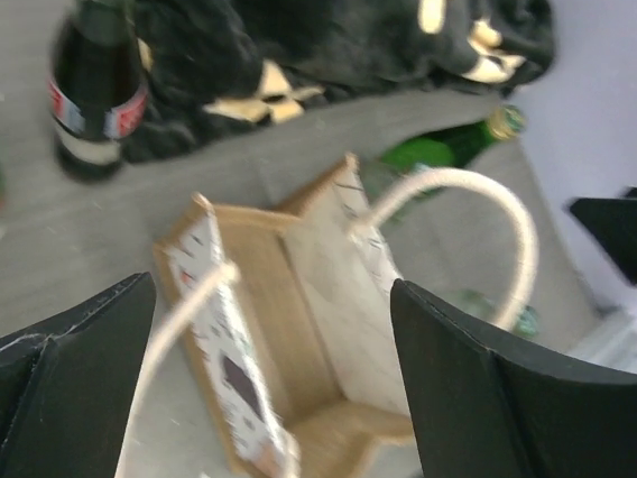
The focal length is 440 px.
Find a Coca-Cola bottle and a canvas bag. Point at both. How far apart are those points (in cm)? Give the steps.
Coca-Cola bottle: pixel (97, 88), depth ≈ 24.7 cm
Canvas bag: pixel (341, 274), depth ≈ 39.6 cm
Gap in the image plane ≈ 19.8 cm
Depth gap = 39.6 − 24.7 = 14.9 cm
Total distance = √(gap in the image plane² + depth gap²) = √(19.8² + 14.9²) = 24.8 cm
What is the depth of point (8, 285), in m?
0.349
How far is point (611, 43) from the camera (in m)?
0.574
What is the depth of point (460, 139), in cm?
39.0
